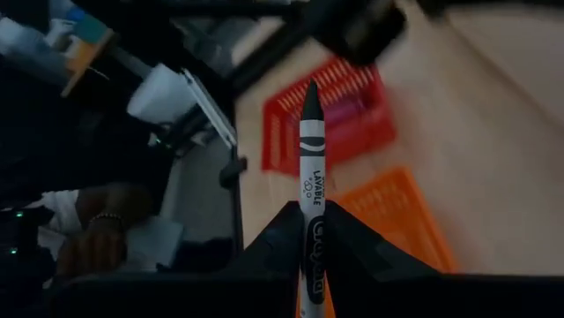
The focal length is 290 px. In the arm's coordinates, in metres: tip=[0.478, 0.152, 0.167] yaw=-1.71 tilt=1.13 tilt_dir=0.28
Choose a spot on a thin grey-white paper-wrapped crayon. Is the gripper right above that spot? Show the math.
Thin grey-white paper-wrapped crayon: pixel (310, 168)
Where the gripper would land: (446, 284)
Offset right in the image ≈ 0.015 m (as if seen from straight overhead; perspective puts the point's pixel left of the landing spot)
Offset up in the image ≈ 0.002 m
Image right, in the arm's axes = (cos(yaw), sin(yaw)) = (cos(-1.71), sin(-1.71)) = (-0.139, -0.990)
Image up, in the arm's axes = (-sin(yaw), cos(yaw)) = (0.990, -0.139)
Move = offset right × image right + offset up × image up = 0.015 × (-0.139, -0.990) + 0.002 × (0.990, -0.139) = (0.000, -0.015) m
Goal = tip + move = (0.478, 0.152) + (0.000, -0.015) = (0.478, 0.137) m
Distance to move = √(0.000² + (-0.015)²) = 0.015 m
Lined up (within 0.02 m)? 0.015 < 0.02, so yes
